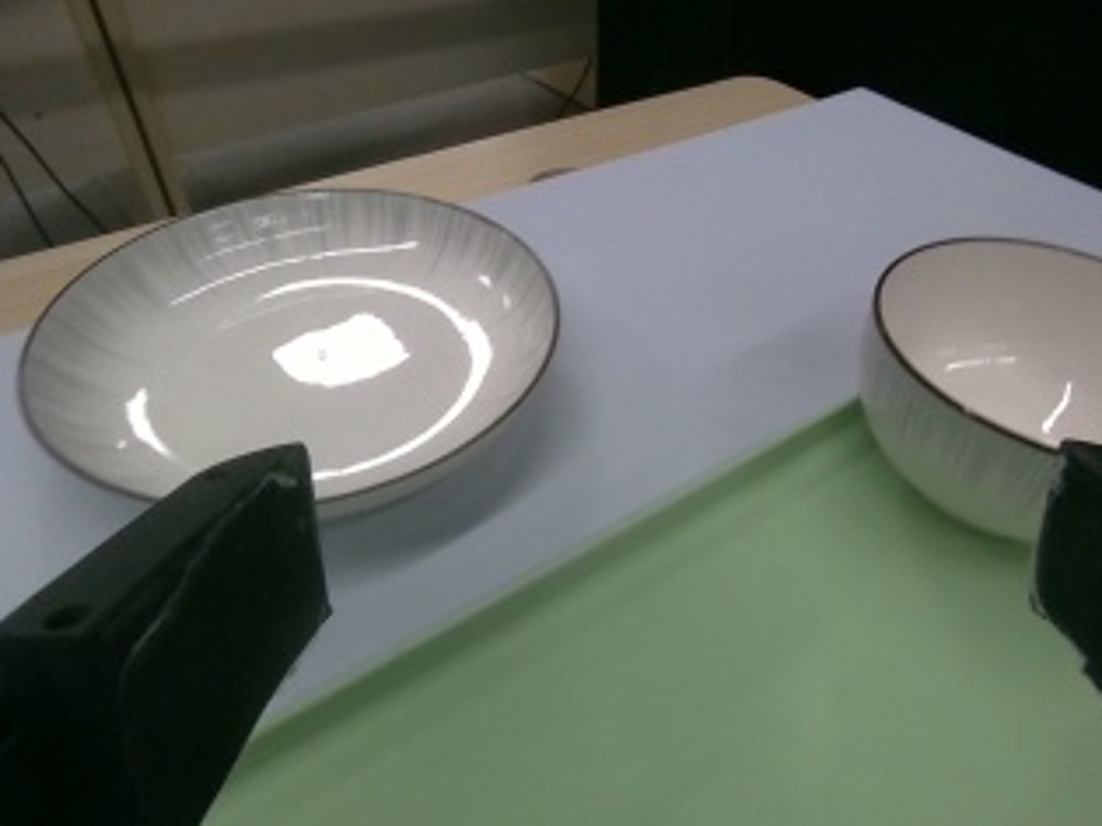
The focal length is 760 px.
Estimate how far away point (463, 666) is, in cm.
20.7
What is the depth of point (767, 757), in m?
0.196
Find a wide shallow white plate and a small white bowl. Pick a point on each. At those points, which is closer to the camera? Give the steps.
Wide shallow white plate: at (288, 330), depth ≈ 30.3 cm
Small white bowl: at (1068, 376), depth ≈ 27.5 cm
Depths: 27.5 < 30.3
Closer: small white bowl
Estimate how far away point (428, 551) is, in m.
0.240
